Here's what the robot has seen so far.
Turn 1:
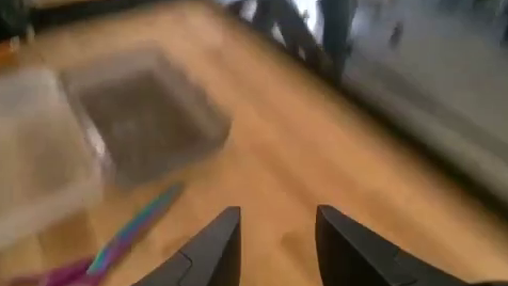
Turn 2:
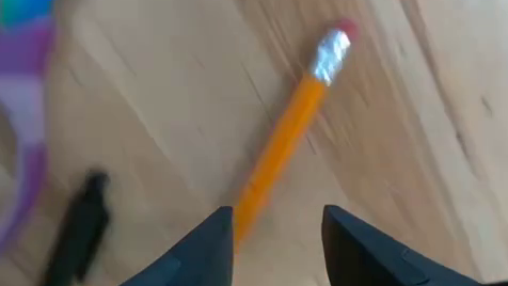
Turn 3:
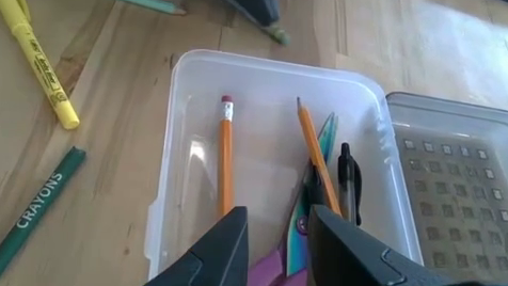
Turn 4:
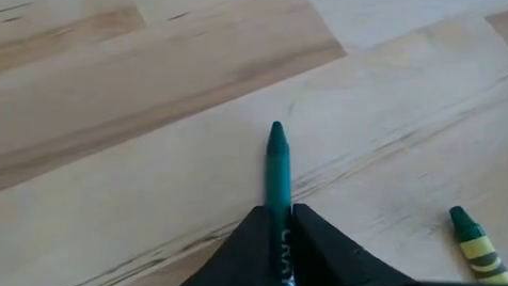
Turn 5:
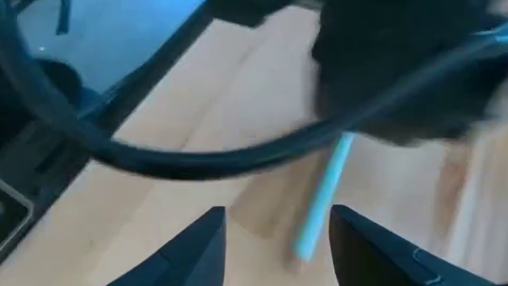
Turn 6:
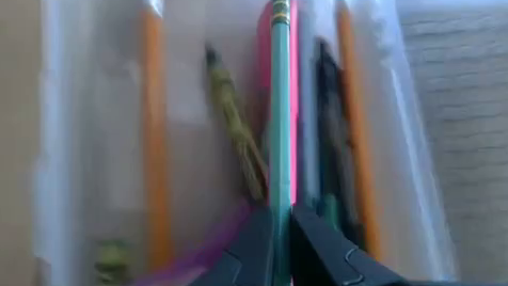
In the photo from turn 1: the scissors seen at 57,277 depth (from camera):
258mm.
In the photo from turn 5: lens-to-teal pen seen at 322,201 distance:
214mm.
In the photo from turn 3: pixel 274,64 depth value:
213mm.
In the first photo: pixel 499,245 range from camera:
297mm.
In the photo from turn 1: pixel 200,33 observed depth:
562mm.
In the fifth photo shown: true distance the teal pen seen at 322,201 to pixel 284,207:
24mm.
